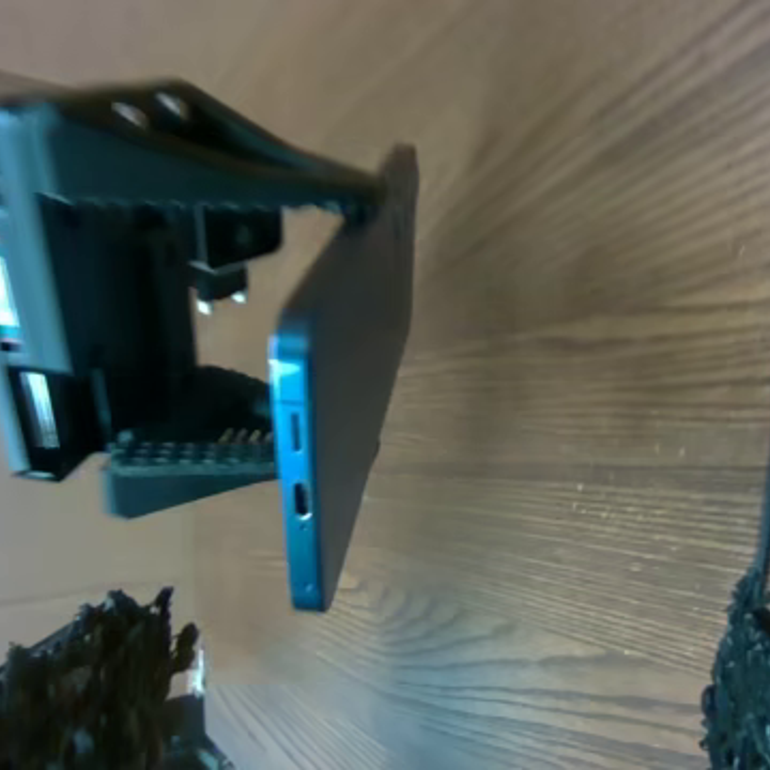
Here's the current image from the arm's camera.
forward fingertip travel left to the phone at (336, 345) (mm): 67
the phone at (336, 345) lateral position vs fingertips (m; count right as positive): -0.024
